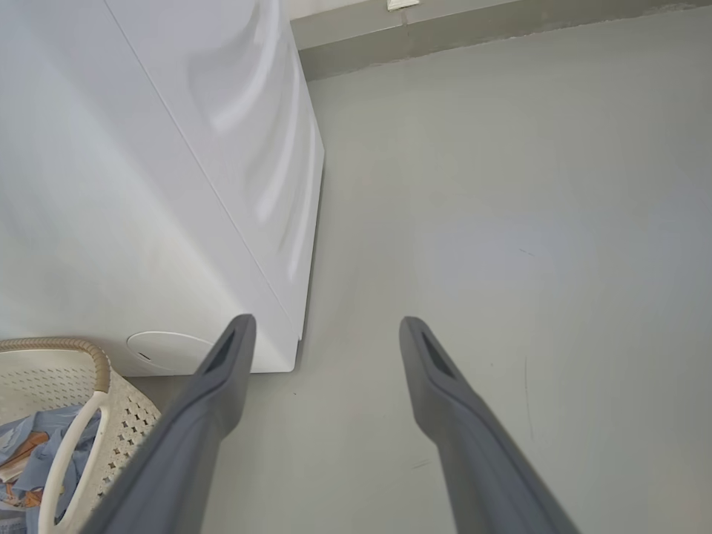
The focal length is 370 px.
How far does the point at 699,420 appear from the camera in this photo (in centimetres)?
32.4

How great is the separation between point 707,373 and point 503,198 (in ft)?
0.919

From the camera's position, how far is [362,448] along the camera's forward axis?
1.167 feet

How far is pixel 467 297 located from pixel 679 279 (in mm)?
208

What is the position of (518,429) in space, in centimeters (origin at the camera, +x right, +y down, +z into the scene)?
(14.5, 14.6, 34.5)

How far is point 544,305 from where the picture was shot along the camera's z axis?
16.32 inches

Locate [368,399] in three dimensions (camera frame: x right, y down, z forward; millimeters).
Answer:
(14, 137, 384)

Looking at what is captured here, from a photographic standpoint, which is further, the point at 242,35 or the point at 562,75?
the point at 562,75

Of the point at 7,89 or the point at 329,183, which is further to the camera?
the point at 329,183

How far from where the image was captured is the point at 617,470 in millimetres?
312

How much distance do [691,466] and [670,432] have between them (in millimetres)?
27

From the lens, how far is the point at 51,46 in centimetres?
14.1

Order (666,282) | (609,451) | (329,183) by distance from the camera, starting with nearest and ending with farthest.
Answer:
(609,451), (666,282), (329,183)

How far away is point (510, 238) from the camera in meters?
0.479

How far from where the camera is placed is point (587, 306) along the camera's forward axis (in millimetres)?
405

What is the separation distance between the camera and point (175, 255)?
0.243 m

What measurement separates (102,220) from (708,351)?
509mm

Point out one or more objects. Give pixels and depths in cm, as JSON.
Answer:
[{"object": "washing machine", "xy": [139, 185], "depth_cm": 19.6}, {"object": "basket", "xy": [18, 345], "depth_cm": 35.0}]
